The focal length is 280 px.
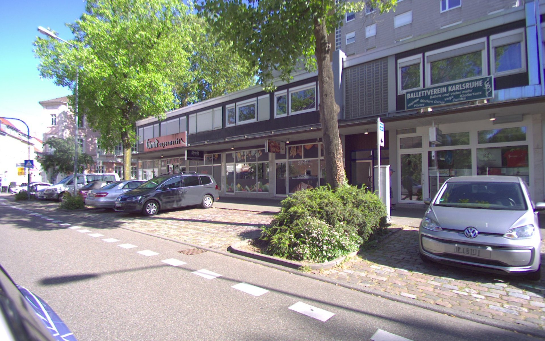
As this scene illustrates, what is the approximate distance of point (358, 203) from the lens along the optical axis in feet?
20.6

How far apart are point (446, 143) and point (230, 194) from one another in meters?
13.2

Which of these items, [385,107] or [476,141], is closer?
[476,141]

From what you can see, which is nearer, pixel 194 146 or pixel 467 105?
pixel 467 105

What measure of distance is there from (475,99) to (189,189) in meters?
11.5

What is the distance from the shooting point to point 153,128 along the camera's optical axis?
27.6 meters

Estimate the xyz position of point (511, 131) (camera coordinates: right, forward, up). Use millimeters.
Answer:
(9265, 10812, 1404)

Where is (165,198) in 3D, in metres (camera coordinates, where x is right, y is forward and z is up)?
(-4.42, 12.14, -1.19)

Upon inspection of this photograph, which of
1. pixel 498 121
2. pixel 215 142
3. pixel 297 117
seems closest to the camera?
pixel 498 121

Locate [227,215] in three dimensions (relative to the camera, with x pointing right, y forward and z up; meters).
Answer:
(-1.67, 11.59, -1.83)

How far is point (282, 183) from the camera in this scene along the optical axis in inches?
667

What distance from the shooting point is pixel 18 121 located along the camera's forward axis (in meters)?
22.0

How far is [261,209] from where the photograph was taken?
1294cm

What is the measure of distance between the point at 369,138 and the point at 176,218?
32.2 feet

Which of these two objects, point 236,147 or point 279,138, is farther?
point 236,147

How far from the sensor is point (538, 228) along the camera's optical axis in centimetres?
407

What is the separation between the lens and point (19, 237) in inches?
295

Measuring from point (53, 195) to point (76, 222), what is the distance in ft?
36.8

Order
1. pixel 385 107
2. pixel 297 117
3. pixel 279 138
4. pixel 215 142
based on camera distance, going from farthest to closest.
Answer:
pixel 215 142, pixel 297 117, pixel 279 138, pixel 385 107

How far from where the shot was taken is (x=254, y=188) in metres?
18.3

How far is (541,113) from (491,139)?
1.55 metres

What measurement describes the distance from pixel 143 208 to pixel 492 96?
1287 centimetres

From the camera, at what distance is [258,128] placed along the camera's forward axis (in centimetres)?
1834
